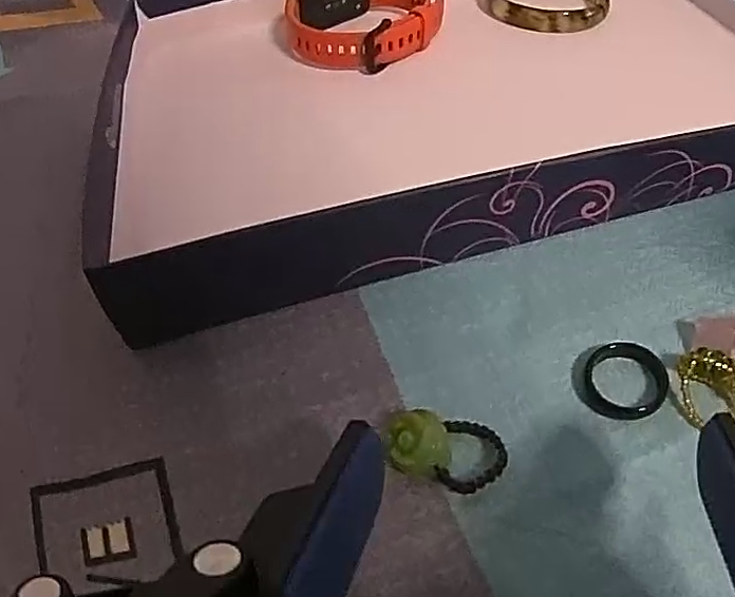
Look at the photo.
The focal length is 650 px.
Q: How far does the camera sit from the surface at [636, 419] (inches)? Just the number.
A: 5.8
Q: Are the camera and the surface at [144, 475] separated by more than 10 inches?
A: No
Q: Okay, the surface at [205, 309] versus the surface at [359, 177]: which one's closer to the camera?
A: surface at [205, 309]
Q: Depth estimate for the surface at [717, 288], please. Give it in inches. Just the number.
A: 6.7
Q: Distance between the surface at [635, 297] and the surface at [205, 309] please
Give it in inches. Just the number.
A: 4.7
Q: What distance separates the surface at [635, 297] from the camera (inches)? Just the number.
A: 6.8
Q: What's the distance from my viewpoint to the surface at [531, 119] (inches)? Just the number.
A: 9.0
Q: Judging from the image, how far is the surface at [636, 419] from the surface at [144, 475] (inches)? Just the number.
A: 4.9
